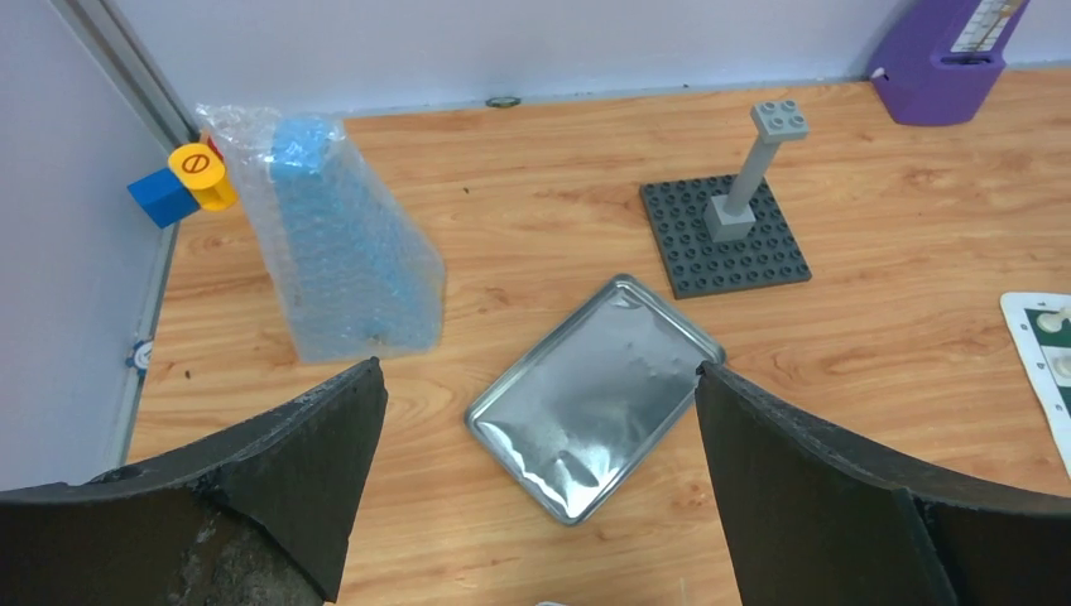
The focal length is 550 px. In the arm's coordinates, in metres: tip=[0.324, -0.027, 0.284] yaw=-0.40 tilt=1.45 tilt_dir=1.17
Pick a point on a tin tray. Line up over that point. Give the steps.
Tin tray: at (581, 407)
Spot straight below the gripper: (539, 540)
Offset right in the picture ~ 0.032 m
Offset up in the picture ~ 0.097 m
Picture right, in the arm's axes = (cos(yaw), sin(yaw)) = (cos(-0.40), sin(-0.40)) = (0.921, -0.389)
Picture up, in the arm's axes = (-sin(yaw), cos(yaw)) = (0.389, 0.921)
Move = offset right * picture right + offset up * picture up = 0.032 * (0.921, -0.389) + 0.097 * (0.389, 0.921) = (0.067, 0.077) m
Goal = tip + move = (0.324, -0.027) + (0.067, 0.077) = (0.391, 0.050) m
Length of the move = sqrt(0.067**2 + 0.077**2) = 0.102 m
Lined up before the move (within 0.02 m)? 0.102 >= 0.02, so no
